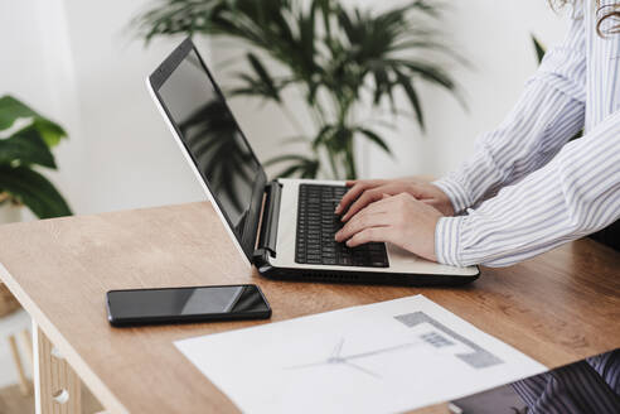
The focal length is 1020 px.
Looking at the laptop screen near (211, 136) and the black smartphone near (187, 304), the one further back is the laptop screen.
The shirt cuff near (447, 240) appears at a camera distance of 109.4 centimeters.
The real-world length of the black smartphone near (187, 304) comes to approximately 16.0 centimeters.
